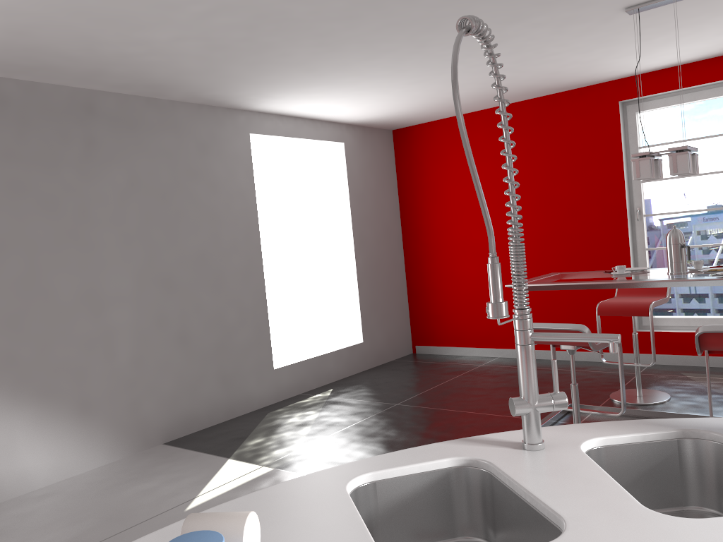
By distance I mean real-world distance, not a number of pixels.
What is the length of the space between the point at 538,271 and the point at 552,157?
113 cm

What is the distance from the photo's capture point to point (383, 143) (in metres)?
7.07

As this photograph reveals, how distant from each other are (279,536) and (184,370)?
3.99 metres

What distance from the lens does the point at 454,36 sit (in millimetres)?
3957

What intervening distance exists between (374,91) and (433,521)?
437cm

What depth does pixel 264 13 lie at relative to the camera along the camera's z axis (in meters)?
3.26

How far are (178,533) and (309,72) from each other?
3.84 metres

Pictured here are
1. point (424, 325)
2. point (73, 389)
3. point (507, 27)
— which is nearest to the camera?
point (507, 27)

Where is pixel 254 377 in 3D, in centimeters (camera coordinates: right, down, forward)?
(-93, 92, 542)

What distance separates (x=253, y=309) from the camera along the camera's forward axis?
5.44 metres

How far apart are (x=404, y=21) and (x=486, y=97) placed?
251 cm

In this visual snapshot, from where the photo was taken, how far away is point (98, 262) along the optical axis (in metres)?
4.35

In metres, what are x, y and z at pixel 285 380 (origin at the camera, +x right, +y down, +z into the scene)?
(-0.69, 0.99, 5.70)

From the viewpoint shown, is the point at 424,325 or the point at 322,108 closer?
the point at 322,108

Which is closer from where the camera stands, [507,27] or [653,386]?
[507,27]

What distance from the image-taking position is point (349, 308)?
21.9 feet

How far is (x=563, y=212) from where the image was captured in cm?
607

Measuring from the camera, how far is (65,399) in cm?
413

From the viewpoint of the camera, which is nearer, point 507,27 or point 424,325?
point 507,27

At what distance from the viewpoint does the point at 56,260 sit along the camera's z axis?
4121 mm

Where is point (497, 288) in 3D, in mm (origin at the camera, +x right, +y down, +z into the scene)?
(276, 35, 1270)

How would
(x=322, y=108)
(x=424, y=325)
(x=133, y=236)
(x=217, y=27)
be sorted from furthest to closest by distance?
1. (x=424, y=325)
2. (x=322, y=108)
3. (x=133, y=236)
4. (x=217, y=27)

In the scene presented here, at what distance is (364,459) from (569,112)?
5301 mm
